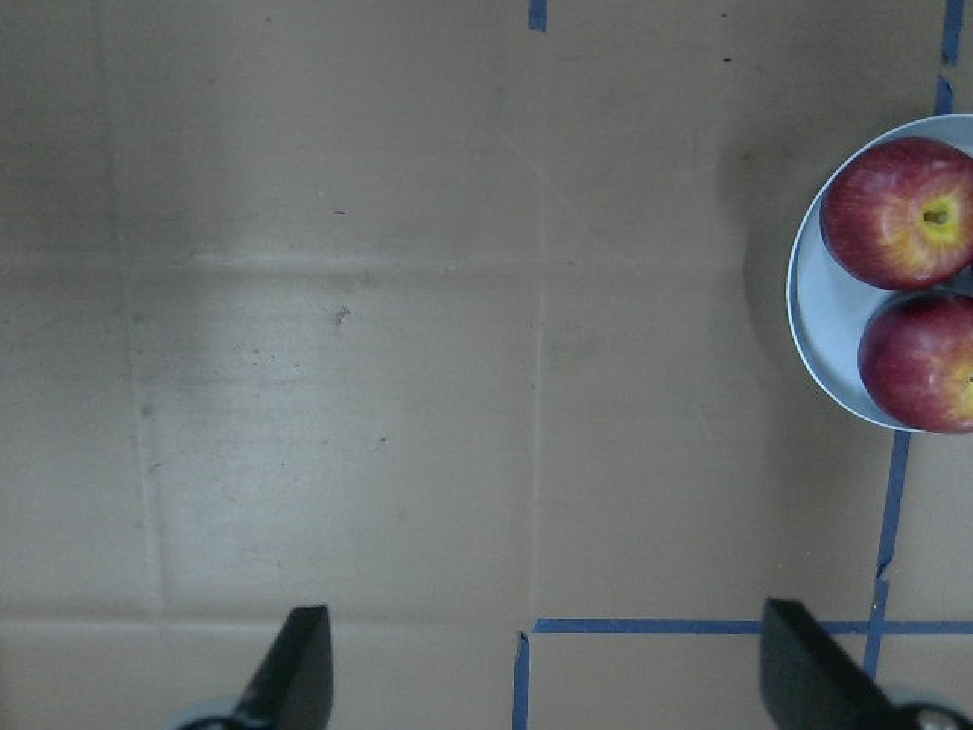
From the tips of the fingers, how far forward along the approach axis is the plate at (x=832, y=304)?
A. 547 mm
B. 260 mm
B
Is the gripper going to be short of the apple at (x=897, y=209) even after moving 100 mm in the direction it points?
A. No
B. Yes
B
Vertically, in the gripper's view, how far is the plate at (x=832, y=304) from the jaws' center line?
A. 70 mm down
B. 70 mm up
B
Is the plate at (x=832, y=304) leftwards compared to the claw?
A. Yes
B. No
B
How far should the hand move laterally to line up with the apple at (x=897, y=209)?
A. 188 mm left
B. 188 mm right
B
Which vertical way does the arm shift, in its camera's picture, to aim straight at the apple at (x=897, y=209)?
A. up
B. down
A
